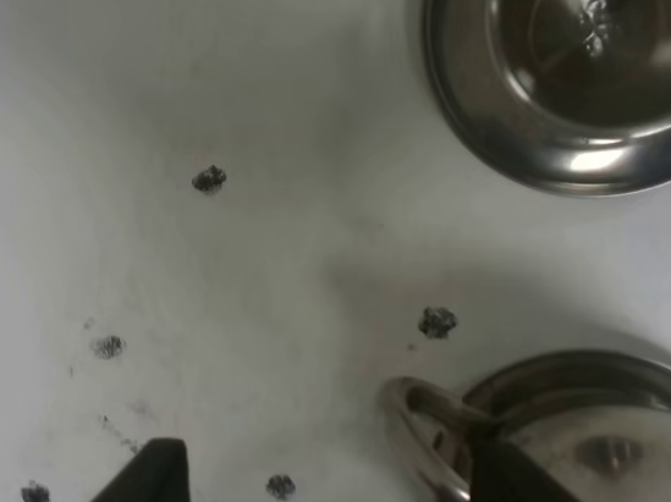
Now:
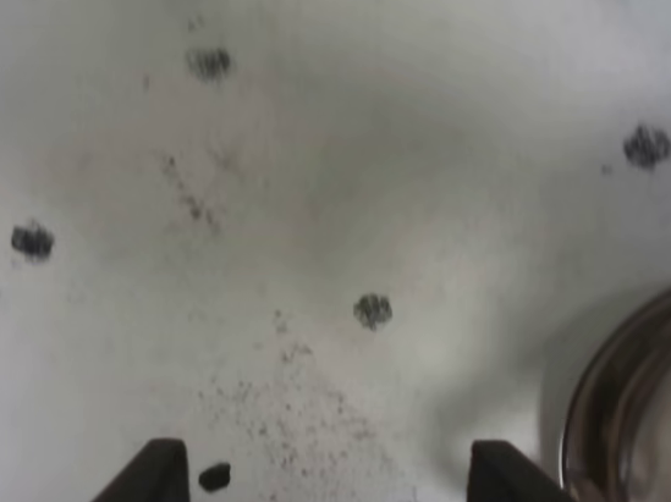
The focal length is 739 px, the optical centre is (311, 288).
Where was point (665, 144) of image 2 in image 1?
[450, 317]
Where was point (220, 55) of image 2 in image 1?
[111, 338]
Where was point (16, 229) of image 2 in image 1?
[23, 489]
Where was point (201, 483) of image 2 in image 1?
out of view
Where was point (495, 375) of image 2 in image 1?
out of view
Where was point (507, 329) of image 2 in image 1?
[382, 478]
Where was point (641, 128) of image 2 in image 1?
[426, 310]
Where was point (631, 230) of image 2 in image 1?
[447, 385]
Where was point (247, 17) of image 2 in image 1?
[120, 308]
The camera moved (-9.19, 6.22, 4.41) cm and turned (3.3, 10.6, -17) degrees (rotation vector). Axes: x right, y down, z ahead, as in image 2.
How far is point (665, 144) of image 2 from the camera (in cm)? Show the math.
Match in image 1: (450, 317)
Lens distortion: small
With the camera's turn undone = (450, 317) rotated by (-3.3, -10.6, 17) degrees = (293, 377)
Parallax in x = 293 - 665 = -372 px
Pixels from centre = 293 - 311 = -18 px
Depth = (focal length * move right - pixels from centre * move ahead) / parallax = (739 * (-9.19) - (-18) * 4.41) / (-372) = (-6791.41 - (-79.38)) / (-372) = -6712.03 / (-372) = 18.0 cm
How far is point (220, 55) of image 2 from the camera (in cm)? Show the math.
Match in image 1: (111, 338)
Lens distortion: small
With the camera's turn undone = (111, 338) rotated by (-3.3, -10.6, 17) degrees = (-57, 299)
Parallax in x = -57 - 220 = -277 px
Pixels from centre = -57 - 311 = -368 px
Depth = (focal length * move right - pixels from centre * move ahead) / parallax = (739 * (-9.19) - (-368) * 4.41) / (-277) = (-6791.41 - (-1622.88)) / (-277) = -5168.53 / (-277) = 18.7 cm
